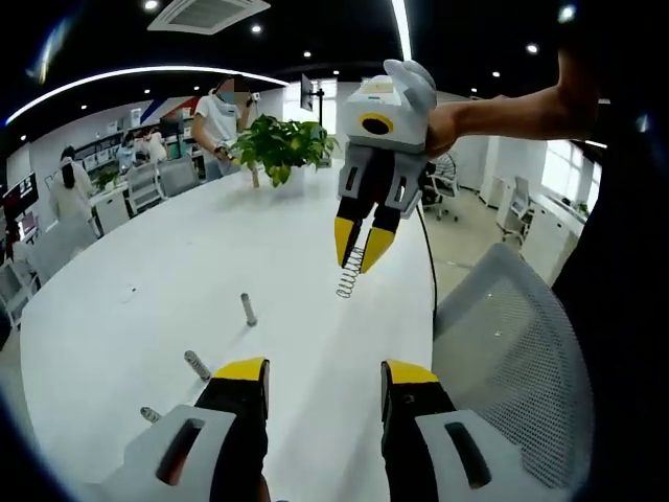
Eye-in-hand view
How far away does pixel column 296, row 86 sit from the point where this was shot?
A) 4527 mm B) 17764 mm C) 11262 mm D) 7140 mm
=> A) 4527 mm
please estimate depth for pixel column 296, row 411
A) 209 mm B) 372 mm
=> A) 209 mm
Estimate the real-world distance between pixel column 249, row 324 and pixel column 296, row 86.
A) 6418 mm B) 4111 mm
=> A) 6418 mm
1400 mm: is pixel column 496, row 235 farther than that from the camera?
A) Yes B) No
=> A) Yes
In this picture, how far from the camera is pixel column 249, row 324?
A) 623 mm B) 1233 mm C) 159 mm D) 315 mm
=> D) 315 mm
